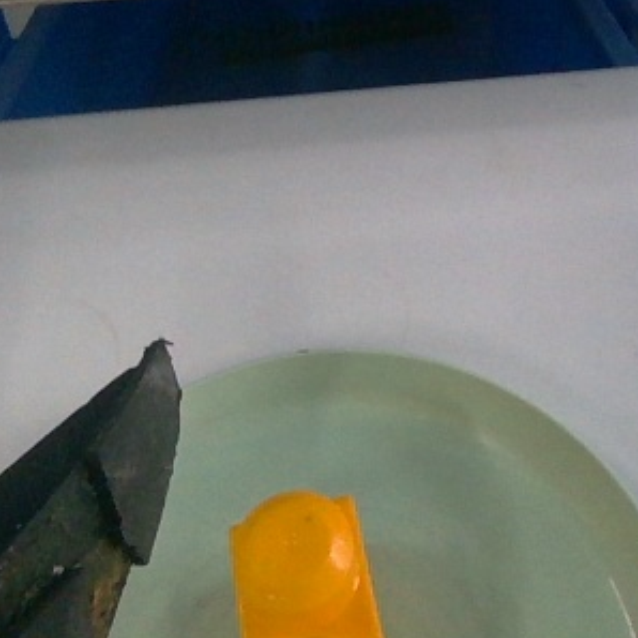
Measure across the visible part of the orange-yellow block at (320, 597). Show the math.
Physical size ≈ 2.9 cm
Endpoints: (239, 609), (372, 591)
Size in the image = √((372 − 239)² + (609 − 591)²) = 134 px
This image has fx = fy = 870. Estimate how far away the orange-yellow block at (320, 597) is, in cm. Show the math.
Depth = focal length × physical size ÷ size in the image = 870 × 2.9 ÷ 134 = 18.8 cm
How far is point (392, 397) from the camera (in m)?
0.261
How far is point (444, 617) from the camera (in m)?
0.226
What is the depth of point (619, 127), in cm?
36.6
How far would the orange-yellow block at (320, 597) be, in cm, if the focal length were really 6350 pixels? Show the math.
Depth = focal length × physical size ÷ size in the image = 6350 × 2.9 ÷ 134 = 137.4 cm
